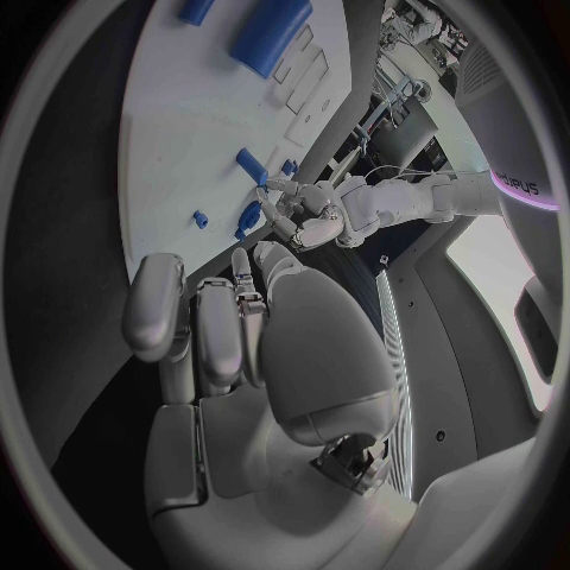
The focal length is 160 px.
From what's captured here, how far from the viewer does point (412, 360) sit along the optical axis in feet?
3.78

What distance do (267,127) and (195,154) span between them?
0.354 ft

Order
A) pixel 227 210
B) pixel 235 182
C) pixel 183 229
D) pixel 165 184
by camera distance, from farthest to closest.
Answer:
pixel 227 210 → pixel 235 182 → pixel 183 229 → pixel 165 184

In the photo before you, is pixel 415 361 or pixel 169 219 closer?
pixel 169 219

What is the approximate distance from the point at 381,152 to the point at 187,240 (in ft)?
5.38

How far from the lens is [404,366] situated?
119.2cm

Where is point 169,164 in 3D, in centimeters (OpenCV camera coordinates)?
(-8.3, -7.1, 8.8)

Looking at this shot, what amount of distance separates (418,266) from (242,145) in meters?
2.59

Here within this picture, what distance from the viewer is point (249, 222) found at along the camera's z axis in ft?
1.03

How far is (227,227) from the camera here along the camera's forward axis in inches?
10.99

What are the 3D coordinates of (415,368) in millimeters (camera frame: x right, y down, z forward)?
(1228, 620, 1081)

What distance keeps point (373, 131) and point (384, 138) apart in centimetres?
11.6

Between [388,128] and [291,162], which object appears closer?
[291,162]

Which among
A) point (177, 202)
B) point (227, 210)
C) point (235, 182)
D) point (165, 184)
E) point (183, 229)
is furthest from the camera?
point (227, 210)

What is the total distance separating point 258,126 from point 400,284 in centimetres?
255.9

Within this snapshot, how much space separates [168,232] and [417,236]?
3.35 m

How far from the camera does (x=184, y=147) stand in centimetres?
9.1

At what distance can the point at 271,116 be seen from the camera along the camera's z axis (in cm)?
15.4

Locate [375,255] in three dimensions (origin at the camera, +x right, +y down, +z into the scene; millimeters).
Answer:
(1805, -434, 2713)

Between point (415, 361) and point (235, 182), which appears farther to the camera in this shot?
point (415, 361)

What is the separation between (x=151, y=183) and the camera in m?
0.08

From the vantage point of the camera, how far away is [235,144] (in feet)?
0.45

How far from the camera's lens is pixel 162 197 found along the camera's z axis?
0.10m
